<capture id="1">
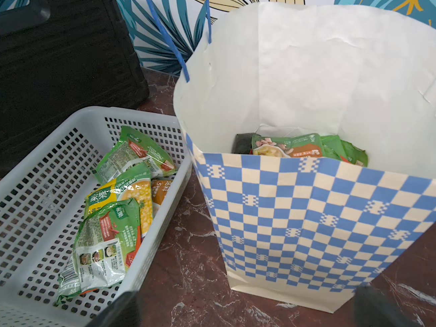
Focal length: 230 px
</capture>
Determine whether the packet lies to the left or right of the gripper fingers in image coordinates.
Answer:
left
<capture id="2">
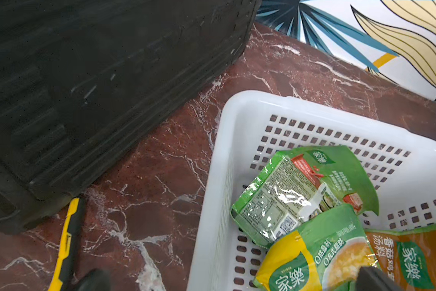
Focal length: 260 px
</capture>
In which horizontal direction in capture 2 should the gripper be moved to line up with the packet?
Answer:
right
